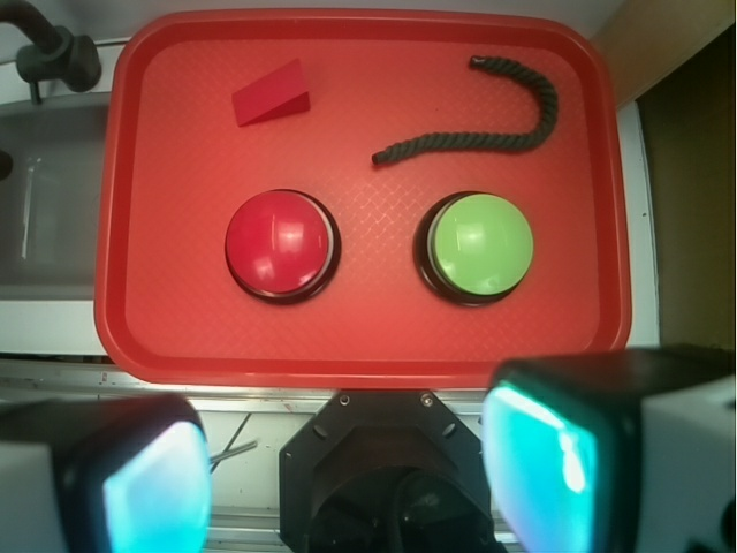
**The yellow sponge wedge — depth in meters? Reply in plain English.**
I don't see any yellow sponge wedge in this image.

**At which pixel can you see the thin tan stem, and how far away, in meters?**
I can't tell, because I don't see any thin tan stem.

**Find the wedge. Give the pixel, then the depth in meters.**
(273, 95), 0.292 m

